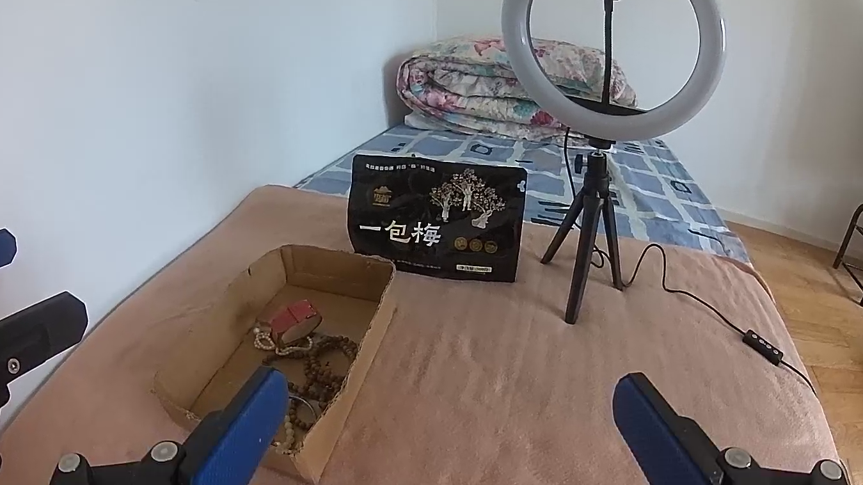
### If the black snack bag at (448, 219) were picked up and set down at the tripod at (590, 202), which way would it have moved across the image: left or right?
Right.

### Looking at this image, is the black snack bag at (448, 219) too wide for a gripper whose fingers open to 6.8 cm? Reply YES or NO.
YES.

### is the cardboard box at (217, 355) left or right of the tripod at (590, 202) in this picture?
Left.

